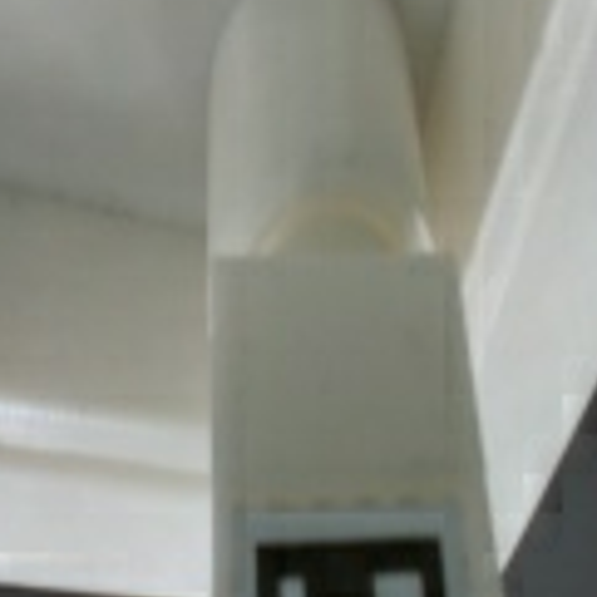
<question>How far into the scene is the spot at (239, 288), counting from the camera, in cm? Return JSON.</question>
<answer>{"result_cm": 9.1}</answer>
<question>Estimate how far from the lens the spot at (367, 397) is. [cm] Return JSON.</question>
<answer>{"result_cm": 8.6}</answer>
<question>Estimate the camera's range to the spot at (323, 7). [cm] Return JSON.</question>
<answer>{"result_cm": 11.2}</answer>
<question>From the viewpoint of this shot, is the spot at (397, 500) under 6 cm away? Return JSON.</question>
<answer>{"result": false}</answer>
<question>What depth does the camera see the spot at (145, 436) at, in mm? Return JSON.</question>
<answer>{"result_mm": 121}</answer>
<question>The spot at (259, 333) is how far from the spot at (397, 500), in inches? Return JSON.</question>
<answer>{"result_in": 0.8}</answer>
